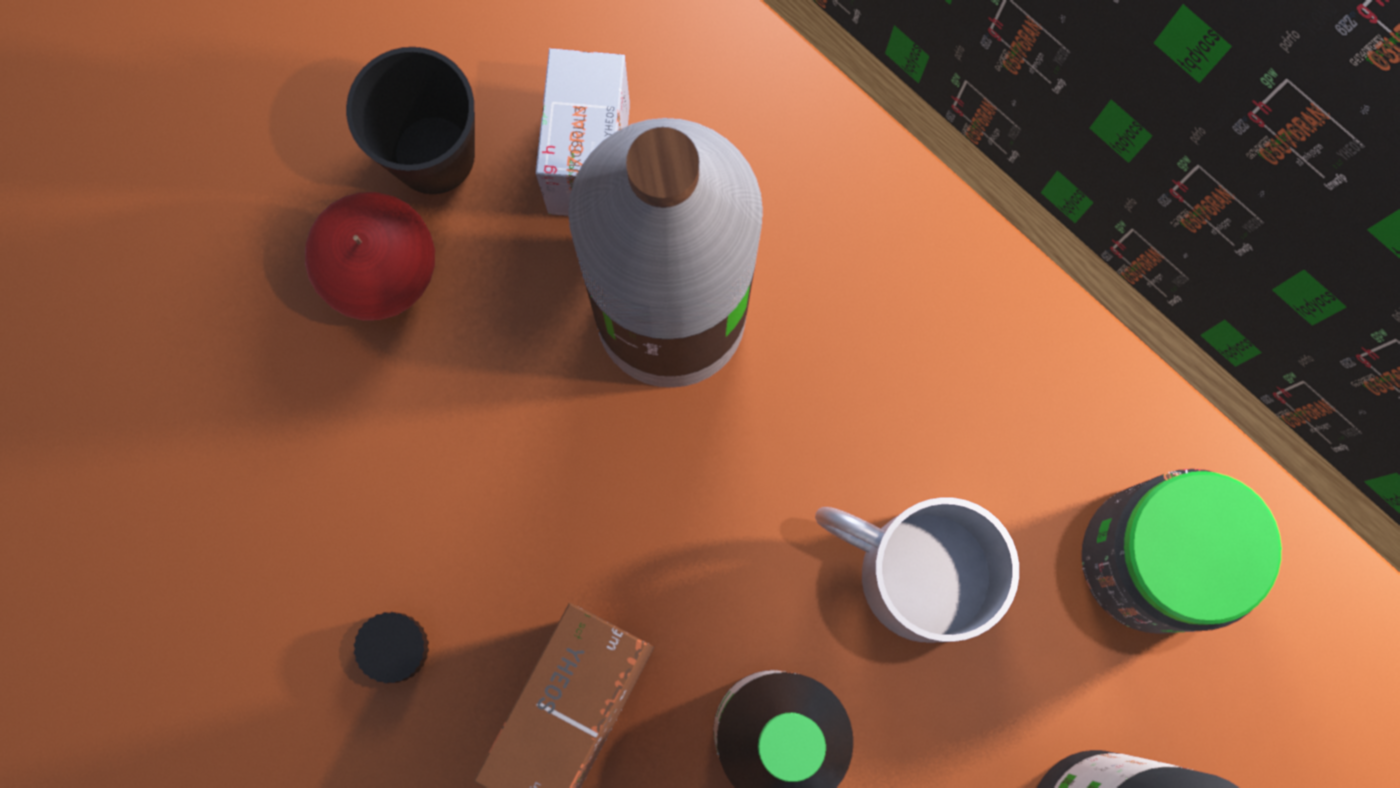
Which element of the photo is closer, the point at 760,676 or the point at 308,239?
the point at 760,676

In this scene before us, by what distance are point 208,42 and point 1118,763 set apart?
0.665 m

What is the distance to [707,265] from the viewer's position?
0.756 m

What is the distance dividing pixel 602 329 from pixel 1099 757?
1.152 feet

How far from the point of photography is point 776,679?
838 mm

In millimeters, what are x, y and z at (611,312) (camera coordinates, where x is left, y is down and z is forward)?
(43, -39, 830)

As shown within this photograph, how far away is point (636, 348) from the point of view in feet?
2.929

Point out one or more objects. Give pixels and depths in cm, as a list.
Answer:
- mug [933, 568]: 98.2 cm
- bottle [667, 247]: 73.9 cm

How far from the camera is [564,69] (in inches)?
36.99

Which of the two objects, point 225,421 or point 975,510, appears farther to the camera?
point 225,421

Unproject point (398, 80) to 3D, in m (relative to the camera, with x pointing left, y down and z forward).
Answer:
(0.170, -0.177, 0.968)

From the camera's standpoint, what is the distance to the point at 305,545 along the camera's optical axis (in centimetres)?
98.5

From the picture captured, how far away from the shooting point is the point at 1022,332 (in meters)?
1.007

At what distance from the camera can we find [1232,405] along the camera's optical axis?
1914 millimetres

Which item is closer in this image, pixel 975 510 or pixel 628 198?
pixel 628 198

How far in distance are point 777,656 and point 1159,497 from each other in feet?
0.766

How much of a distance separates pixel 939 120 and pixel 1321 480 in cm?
58.5

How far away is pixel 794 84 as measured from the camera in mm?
1029
